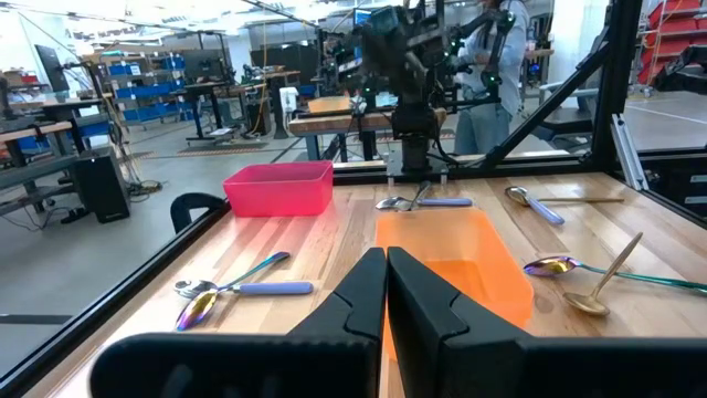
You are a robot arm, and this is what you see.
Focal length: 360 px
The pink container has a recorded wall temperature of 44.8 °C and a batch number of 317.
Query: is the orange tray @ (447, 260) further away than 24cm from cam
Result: Yes
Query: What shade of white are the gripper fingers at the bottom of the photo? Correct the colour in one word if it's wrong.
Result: Black
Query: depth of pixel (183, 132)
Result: 535.3cm
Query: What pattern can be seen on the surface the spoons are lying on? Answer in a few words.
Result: Striped wood grain
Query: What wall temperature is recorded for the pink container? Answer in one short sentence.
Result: Its recorded wall temperature is 44.8 °C.
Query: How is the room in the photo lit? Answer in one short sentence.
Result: The room is brightly lit.
